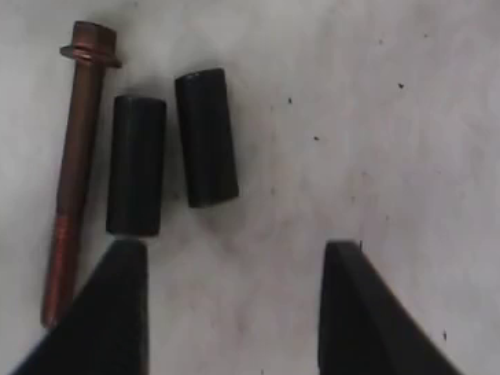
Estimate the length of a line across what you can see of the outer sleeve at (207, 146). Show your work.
Physical size ≈ 4.1 cm
Edges: (198, 71), (214, 204)
Apparent size = √((214 − 198)² + (204 − 71)²) = 134 px
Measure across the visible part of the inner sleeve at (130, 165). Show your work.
Physical size ≈ 1.6 cm
Edges: (109, 164), (164, 168)
Apparent size = √((164 − 109)² + (168 − 164)²) = 55 px
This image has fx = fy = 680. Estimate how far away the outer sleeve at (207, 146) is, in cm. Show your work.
Distance from the camera = focal length × physical size / apparent size = 680 × 4.1 / 134 = 20.8 cm
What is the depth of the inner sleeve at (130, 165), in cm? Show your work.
Distance from the camera = focal length × physical size / apparent size = 680 × 1.6 / 55 = 19.8 cm
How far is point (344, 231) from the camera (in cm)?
22.1
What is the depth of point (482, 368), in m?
0.229
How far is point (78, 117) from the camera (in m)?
0.203
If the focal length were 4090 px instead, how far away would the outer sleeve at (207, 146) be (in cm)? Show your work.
Distance from the camera = focal length × physical size / apparent size = 4090 × 4.1 / 134 = 125.1 cm
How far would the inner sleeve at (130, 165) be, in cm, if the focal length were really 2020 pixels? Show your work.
Distance from the camera = focal length × physical size / apparent size = 2020 × 1.6 / 55 = 58.8 cm
